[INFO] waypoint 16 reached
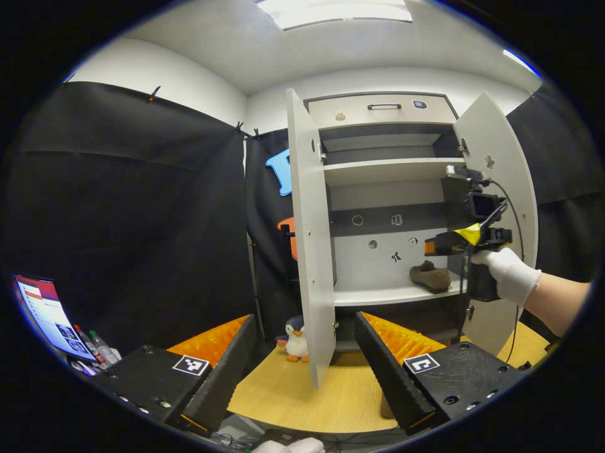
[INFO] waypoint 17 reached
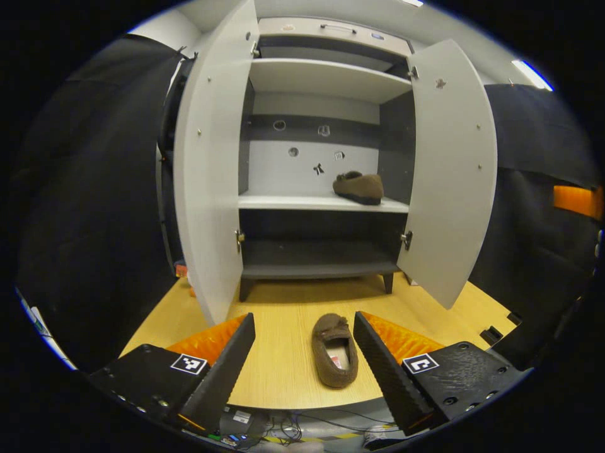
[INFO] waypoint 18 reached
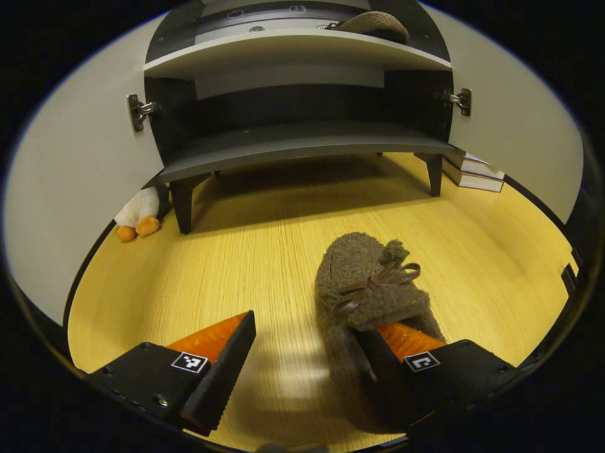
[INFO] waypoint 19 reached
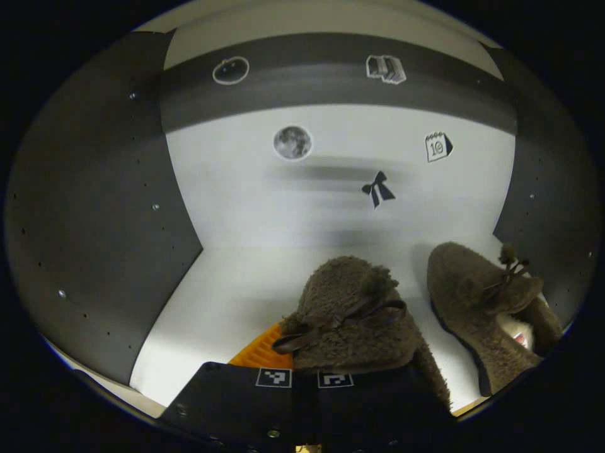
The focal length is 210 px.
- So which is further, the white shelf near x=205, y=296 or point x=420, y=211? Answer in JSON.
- {"answer": "point x=420, y=211"}
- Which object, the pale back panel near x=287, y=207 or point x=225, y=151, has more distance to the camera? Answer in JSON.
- {"answer": "pale back panel near x=287, y=207"}
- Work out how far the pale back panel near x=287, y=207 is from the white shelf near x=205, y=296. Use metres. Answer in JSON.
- {"answer_m": 0.16}
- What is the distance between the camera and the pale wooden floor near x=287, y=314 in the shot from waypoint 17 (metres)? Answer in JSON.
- {"answer_m": 0.50}
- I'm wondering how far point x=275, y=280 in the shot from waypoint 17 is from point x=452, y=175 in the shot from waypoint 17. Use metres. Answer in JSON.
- {"answer_m": 0.63}
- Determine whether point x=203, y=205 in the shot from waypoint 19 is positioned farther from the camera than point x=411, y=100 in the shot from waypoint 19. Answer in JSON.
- {"answer": true}
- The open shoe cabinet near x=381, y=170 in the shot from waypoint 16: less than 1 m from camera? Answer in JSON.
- {"answer": true}
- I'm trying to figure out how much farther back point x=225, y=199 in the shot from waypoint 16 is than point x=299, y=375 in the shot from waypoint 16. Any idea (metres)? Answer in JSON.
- {"answer_m": 0.55}
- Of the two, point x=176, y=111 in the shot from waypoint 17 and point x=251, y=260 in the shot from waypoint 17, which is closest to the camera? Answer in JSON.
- {"answer": "point x=251, y=260 in the shot from waypoint 17"}
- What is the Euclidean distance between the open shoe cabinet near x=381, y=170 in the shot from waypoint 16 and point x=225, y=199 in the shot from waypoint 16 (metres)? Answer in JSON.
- {"answer_m": 0.84}
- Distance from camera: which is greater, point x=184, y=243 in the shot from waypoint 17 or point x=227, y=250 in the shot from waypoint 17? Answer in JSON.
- {"answer": "point x=227, y=250 in the shot from waypoint 17"}
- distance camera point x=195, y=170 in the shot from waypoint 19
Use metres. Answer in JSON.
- {"answer_m": 0.21}
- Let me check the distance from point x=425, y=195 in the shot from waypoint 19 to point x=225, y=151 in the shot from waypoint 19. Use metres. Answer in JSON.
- {"answer_m": 0.27}
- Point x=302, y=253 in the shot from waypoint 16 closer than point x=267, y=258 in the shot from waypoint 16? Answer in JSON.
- {"answer": true}
